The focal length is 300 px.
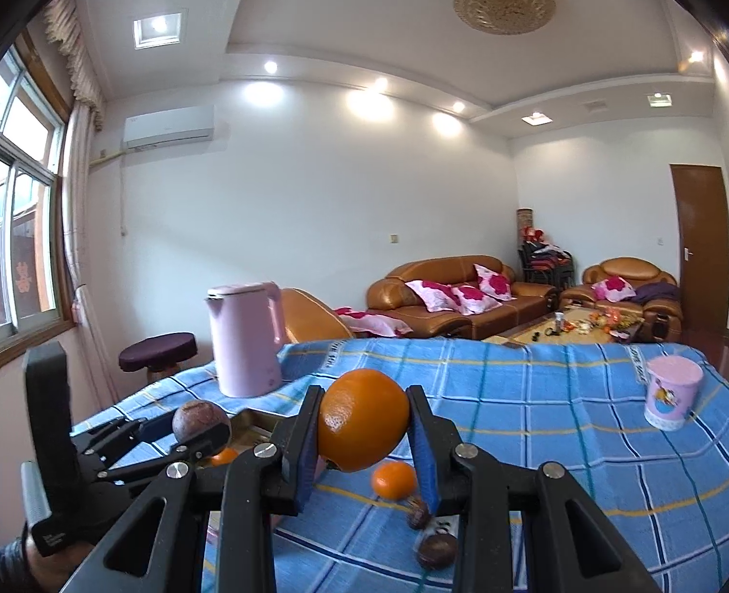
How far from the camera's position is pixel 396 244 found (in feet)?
9.806

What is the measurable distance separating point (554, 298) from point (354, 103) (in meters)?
3.106

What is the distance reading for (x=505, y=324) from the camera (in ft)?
8.014

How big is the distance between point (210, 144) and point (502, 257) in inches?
148.76

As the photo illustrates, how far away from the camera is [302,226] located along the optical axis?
2.491 m

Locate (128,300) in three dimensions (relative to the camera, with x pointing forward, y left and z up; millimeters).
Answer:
(1766, 1825, 6)

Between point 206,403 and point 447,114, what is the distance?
4.187 meters

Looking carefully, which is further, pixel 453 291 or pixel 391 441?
pixel 453 291

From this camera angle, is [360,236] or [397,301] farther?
[360,236]

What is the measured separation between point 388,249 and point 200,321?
6.151 ft

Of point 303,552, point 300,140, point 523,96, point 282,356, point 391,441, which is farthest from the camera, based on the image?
point 523,96

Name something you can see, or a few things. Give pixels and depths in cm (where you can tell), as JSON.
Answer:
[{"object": "small mandarin", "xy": [394, 479], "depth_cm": 25.4}, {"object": "pink cup", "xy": [670, 392]}, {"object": "pink kettle", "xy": [247, 339], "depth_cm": 52.0}]

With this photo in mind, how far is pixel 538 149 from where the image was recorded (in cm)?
359.6

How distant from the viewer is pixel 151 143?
169.5cm

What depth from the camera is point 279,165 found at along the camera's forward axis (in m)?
2.342

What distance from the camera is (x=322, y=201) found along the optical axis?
8.422 feet

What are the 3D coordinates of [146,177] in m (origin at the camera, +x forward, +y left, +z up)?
(1.777, 1.745, 0.993)

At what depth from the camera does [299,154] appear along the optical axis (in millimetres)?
2424
